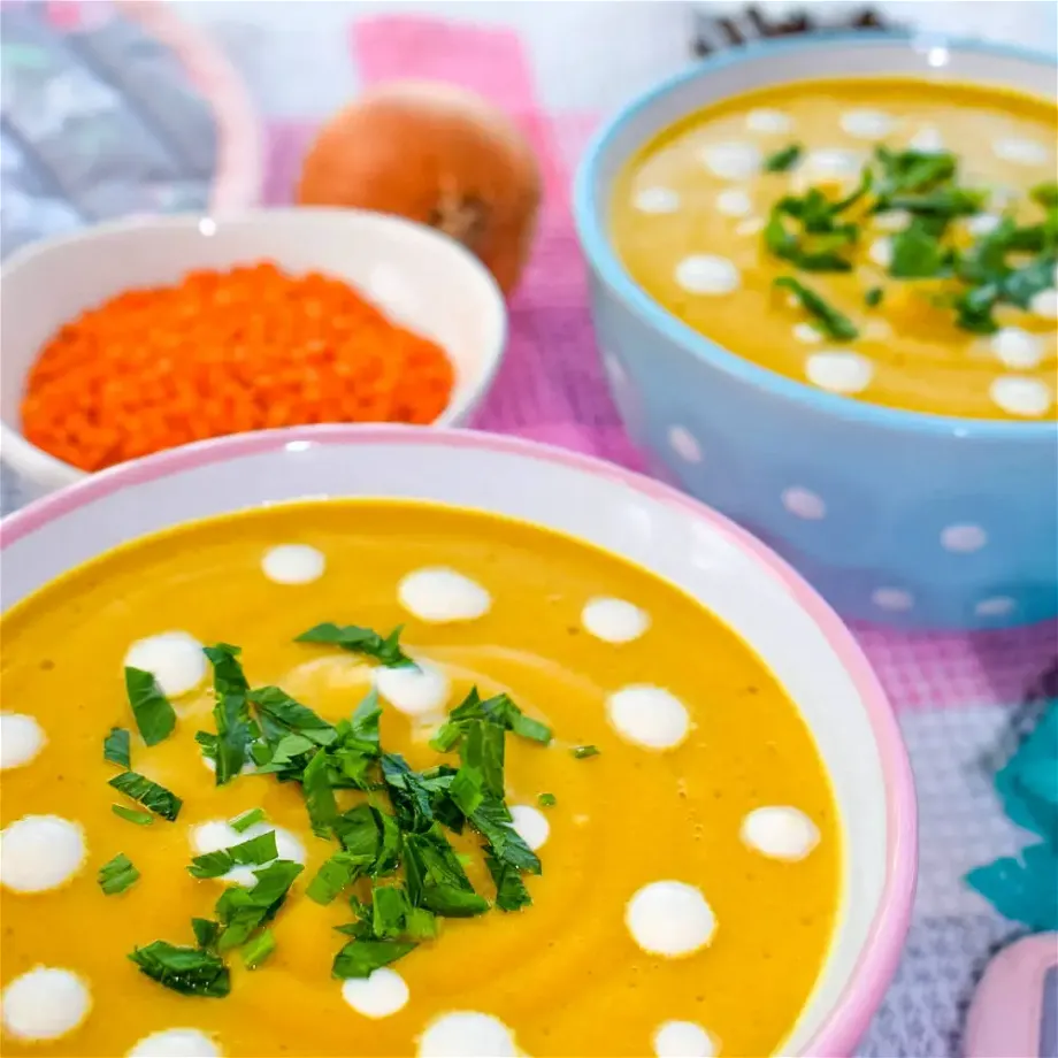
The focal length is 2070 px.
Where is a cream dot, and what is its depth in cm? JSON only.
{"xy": [232, 836], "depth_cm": 30.3}
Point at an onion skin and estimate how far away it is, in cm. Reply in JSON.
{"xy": [432, 168], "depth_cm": 45.0}
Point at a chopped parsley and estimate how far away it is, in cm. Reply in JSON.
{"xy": [184, 968], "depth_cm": 28.8}
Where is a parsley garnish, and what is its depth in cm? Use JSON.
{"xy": [359, 642], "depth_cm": 33.0}
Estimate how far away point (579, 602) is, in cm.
34.4
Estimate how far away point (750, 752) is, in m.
0.321
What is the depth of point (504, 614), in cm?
34.2
